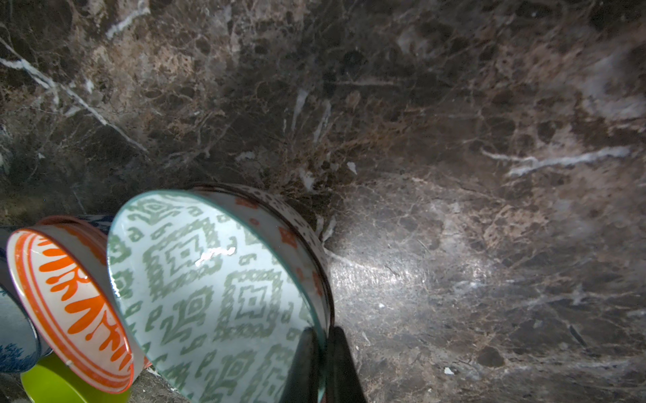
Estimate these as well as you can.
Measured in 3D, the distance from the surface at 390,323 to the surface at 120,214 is 17.4 centimetres.
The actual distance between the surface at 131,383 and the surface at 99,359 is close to 5.7 centimetres.
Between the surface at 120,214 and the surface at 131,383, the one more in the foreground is the surface at 120,214.
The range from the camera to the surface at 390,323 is 16.9 centimetres.
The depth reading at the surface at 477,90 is 11.5 centimetres.
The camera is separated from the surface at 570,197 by 11.8 centimetres.
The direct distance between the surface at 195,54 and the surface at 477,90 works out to 16.7 centimetres.
